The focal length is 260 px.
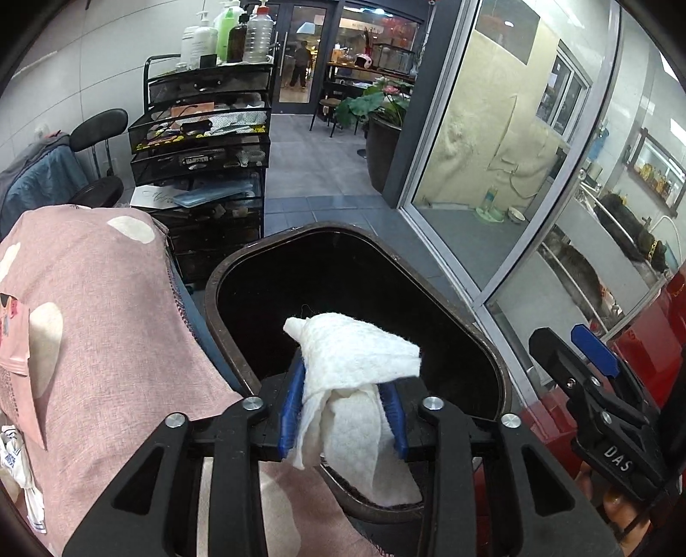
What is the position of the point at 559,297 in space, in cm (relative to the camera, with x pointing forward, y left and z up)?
(78.3, -85.3, -4.0)

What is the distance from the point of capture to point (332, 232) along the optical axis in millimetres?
316

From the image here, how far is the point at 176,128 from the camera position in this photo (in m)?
0.409

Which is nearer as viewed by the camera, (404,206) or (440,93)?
(440,93)

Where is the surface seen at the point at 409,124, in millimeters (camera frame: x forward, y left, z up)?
(1249, -371, 926)

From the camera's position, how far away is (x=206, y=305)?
0.208 m

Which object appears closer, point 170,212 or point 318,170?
point 170,212

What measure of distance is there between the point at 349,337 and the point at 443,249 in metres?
1.375

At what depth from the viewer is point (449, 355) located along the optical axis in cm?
27.7

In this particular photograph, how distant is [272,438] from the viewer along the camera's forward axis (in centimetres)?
6.6

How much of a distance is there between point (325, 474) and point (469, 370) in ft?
0.640

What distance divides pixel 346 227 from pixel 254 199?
43.1 cm

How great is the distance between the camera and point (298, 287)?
349 millimetres

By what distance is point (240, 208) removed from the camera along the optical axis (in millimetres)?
615

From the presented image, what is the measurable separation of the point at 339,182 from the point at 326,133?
1422 millimetres

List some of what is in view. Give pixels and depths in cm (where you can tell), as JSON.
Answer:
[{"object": "dark brown trash bin", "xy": [480, 338], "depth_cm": 24.3}, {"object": "pink packet", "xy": [13, 342]}, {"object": "crumpled white paper towel", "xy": [351, 377], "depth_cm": 8.9}, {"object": "pink cloth", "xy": [94, 321]}, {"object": "black wire cart", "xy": [206, 141]}]

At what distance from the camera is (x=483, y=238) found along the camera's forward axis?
1538 millimetres

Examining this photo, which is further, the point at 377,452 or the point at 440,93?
the point at 440,93
